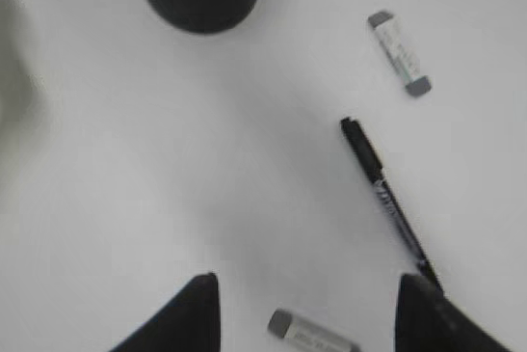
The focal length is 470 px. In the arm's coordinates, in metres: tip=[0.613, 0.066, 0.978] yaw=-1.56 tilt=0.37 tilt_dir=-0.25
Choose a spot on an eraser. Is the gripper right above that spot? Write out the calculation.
Eraser: pixel (310, 338)
Spot straight below the gripper: (272, 225)
Offset right in the image: about 0.026 m
Offset up in the image: about -0.073 m
Image right, in the arm's axes = (cos(yaw), sin(yaw)) = (cos(-1.56), sin(-1.56)) = (0.011, -1.000)
Image up, in the arm's axes = (-sin(yaw), cos(yaw)) = (1.000, 0.011)
Move = offset right * image right + offset up * image up = 0.026 * (0.011, -1.000) + (-0.073) * (1.000, 0.011) = (-0.073, -0.027) m
Goal = tip + move = (0.613, 0.066) + (-0.073, -0.027) = (0.540, 0.039) m
Length of the move = sqrt((-0.073)^2 + (-0.027)^2) = 0.078 m
Lined up (within 0.02 m)? 0.078 >= 0.02, so no
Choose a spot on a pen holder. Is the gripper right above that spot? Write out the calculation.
Pen holder: pixel (201, 0)
Spot straight below the gripper: (272, 225)
Offset right in the image: about -0.042 m
Offset up in the image: about 0.128 m
Image right, in the arm's axes = (cos(yaw), sin(yaw)) = (cos(-1.56), sin(-1.56)) = (0.011, -1.000)
Image up, in the arm's axes = (-sin(yaw), cos(yaw)) = (1.000, 0.011)
Move = offset right * image right + offset up * image up = -0.042 * (0.011, -1.000) + 0.128 * (1.000, 0.011) = (0.128, 0.043) m
Goal = tip + move = (0.613, 0.066) + (0.128, 0.043) = (0.741, 0.109) m
Length of the move = sqrt(0.128^2 + 0.043^2) = 0.135 m
Lined up (within 0.02 m)? 0.135 >= 0.02, so no
